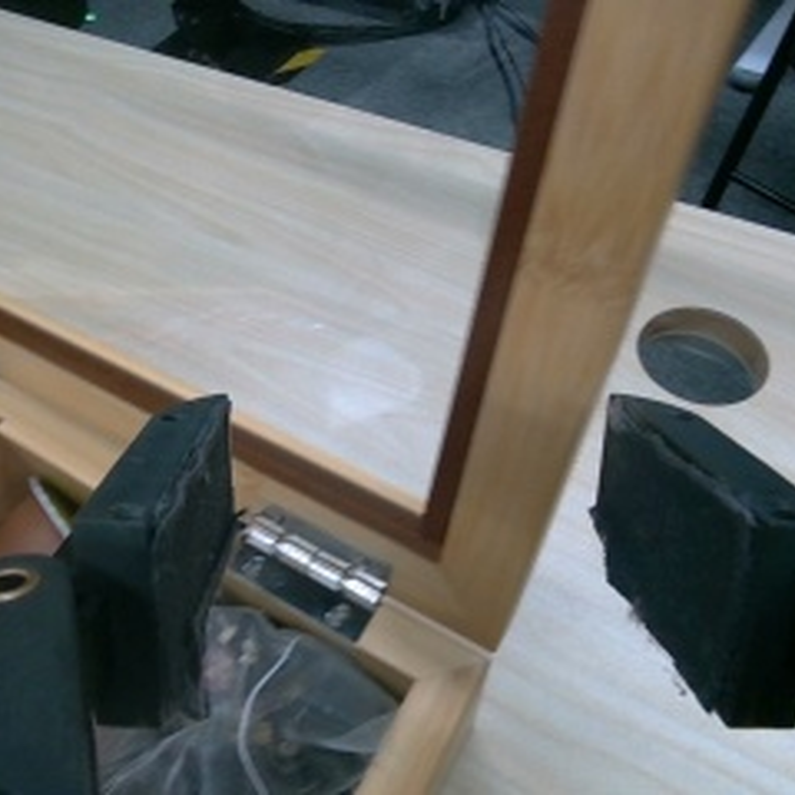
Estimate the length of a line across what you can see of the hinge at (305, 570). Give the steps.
Actual size ≈ 1.8 cm
Opposite edges: (289, 602), (325, 535)
Size in pixels = sqrt((325 - 289)^2 + (602 - 535)^2) = 76 px
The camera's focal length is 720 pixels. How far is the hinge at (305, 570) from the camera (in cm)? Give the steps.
Depth = focal length * actual size / size in pixels = 720 * 1.8 / 76 = 17.1 cm
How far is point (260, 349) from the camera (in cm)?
30.8
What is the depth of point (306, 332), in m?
0.312
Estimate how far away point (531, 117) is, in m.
0.100
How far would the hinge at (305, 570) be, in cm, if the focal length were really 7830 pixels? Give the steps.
Depth = focal length * actual size / size in pixels = 7830 * 1.8 / 76 = 185.4 cm
